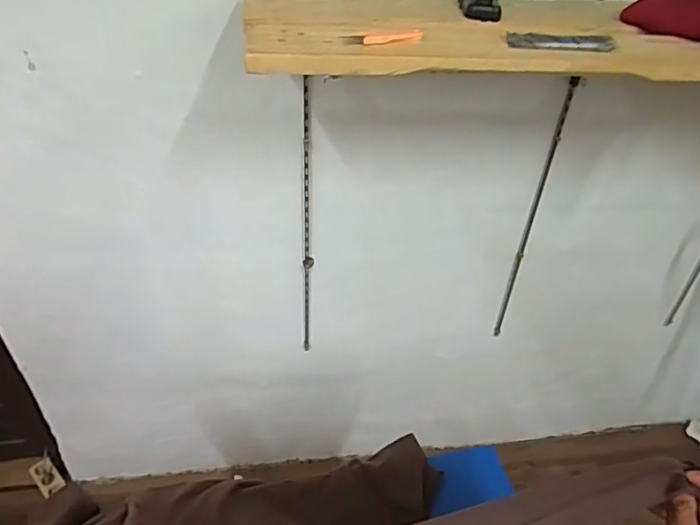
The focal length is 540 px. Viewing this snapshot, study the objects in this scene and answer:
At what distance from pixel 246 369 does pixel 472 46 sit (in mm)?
1088

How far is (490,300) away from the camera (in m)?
1.361

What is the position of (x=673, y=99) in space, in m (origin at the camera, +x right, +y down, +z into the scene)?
(0.634, -0.319, 1.041)

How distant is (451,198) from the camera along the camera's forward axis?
1.221 metres

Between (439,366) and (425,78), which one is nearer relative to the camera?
(425,78)

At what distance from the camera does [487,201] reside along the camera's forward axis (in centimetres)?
121.3

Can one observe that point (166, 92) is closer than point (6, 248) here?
Yes

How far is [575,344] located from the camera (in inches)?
59.91

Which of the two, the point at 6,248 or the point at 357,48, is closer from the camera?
the point at 357,48

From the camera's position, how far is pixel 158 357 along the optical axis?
142.8 centimetres

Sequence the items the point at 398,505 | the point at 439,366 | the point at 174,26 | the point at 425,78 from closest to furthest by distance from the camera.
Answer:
the point at 398,505 → the point at 174,26 → the point at 425,78 → the point at 439,366

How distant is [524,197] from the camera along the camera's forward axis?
1.184m

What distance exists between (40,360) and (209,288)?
45.2 cm

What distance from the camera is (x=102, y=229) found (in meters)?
1.128

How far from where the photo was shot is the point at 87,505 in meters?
0.759

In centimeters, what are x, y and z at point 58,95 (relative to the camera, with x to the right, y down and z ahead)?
(-48.7, -27.9, 91.0)

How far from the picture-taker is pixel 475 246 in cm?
127.5

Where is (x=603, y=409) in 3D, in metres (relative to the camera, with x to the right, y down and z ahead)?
(0.796, 0.462, 1.685)

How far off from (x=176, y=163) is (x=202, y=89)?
16.4cm

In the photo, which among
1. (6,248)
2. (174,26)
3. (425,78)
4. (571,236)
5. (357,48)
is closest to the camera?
(357,48)

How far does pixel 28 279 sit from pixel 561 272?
1.247m

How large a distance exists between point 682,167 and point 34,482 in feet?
6.171

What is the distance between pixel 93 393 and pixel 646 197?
4.819ft
